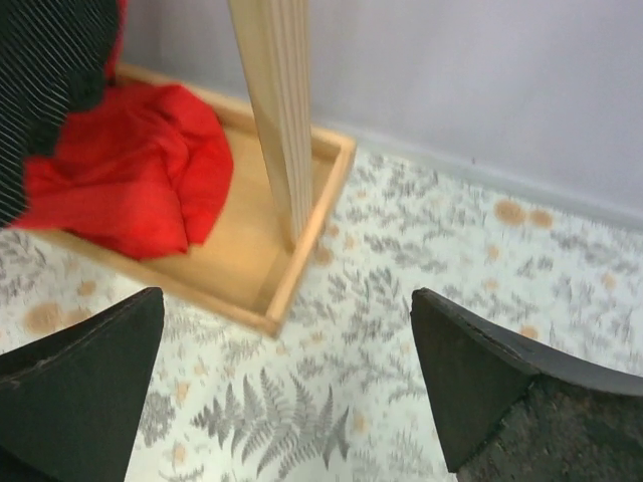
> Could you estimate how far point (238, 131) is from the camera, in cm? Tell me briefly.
In camera coordinates, point (238, 131) has a depth of 57.0 centimetres.
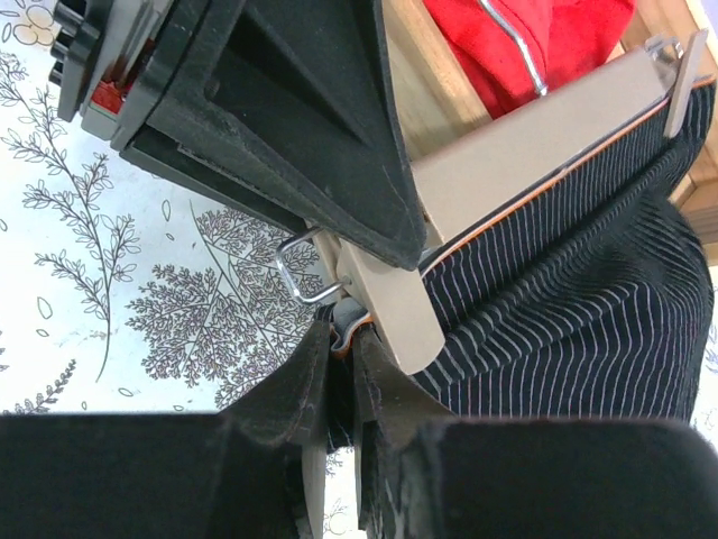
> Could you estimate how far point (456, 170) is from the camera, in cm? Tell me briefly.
In camera coordinates, point (456, 170) has a depth of 17.0 centimetres.
